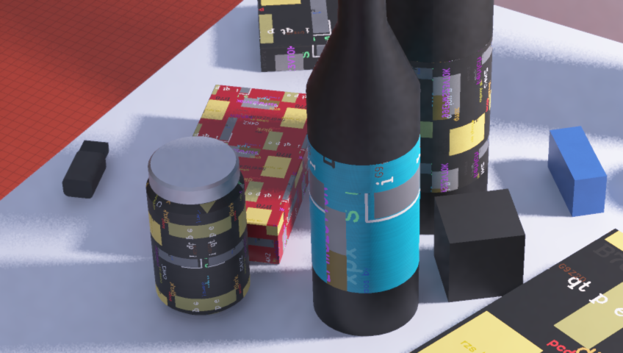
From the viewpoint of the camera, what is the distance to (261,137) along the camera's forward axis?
1.49 meters

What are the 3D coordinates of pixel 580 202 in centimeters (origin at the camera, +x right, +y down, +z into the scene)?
(20.2, 2.0, 145.4)

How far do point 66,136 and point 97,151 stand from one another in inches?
49.16

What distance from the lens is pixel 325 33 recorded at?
1.63 metres

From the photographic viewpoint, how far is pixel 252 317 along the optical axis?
1380 mm

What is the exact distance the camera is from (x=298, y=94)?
153.6 centimetres

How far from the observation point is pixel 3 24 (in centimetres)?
299.4

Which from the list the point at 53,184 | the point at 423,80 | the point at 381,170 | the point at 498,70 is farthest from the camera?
the point at 498,70

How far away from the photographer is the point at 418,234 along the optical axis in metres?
1.34

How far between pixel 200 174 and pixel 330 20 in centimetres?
35.9

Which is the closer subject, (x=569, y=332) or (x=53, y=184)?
(x=569, y=332)

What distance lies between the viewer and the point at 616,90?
1.59 m

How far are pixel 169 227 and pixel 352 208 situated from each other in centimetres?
13.2

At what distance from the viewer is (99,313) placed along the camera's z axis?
138.8 centimetres

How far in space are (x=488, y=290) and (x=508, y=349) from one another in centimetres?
9.7

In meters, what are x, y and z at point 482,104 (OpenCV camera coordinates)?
(0.124, -0.052, 1.400)

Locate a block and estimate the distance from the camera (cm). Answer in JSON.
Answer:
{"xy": [478, 244], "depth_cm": 135.8}

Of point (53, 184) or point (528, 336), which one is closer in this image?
point (528, 336)
